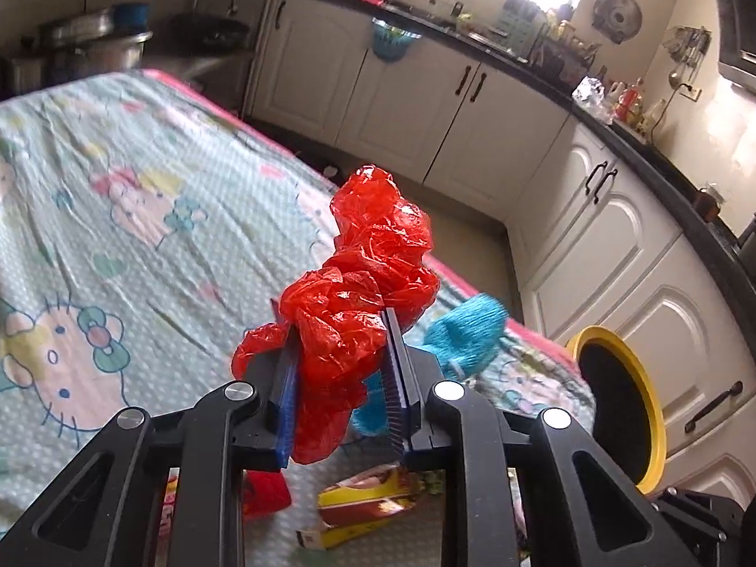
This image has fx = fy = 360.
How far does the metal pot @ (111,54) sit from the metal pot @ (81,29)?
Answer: Between the metal pot @ (81,29) and the metal pot @ (111,54), the distance is 137 mm.
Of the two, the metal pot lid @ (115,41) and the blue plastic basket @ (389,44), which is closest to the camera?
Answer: Between the metal pot lid @ (115,41) and the blue plastic basket @ (389,44), the one more in the foreground is the metal pot lid.
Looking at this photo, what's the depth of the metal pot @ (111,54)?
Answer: Measured from the camera, the metal pot @ (111,54) is 610 mm away.
